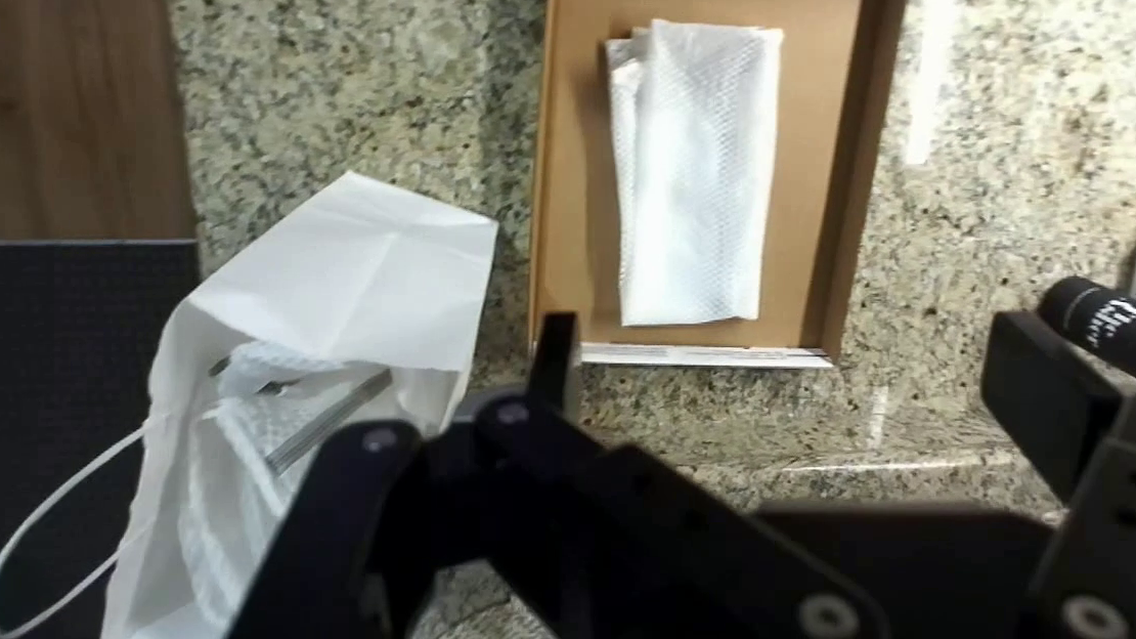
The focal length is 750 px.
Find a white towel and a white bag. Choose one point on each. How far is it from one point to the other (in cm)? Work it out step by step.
White towel: pixel (696, 72), depth ≈ 65.2 cm
White bag: pixel (337, 309), depth ≈ 42.6 cm
Offset in the image plane ≈ 29.3 cm
Depth offset = 65.2 - 42.6 = 22.6 cm
Total distance = √(offset in the image plane² + depth offset²) = √(29.3² + 22.6²) = 37.0 cm
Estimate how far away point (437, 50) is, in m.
0.675
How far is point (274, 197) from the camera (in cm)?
68.7
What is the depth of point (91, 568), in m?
1.610
